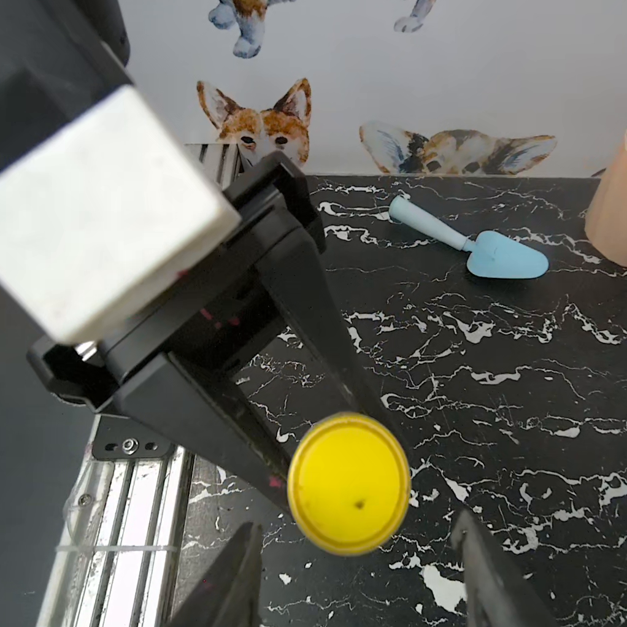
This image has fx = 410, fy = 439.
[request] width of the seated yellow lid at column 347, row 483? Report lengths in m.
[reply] Maybe 0.034m.
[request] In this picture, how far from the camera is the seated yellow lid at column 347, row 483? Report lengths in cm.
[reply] 11.3cm from the camera.
